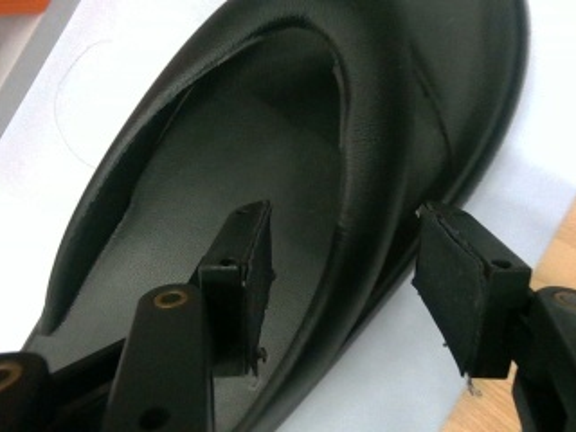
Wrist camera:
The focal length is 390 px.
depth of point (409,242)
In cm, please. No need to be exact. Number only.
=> 13
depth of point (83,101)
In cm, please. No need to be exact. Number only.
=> 18
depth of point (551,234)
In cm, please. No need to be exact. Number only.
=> 16
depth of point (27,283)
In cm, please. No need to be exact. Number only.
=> 18
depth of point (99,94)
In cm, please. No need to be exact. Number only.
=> 18
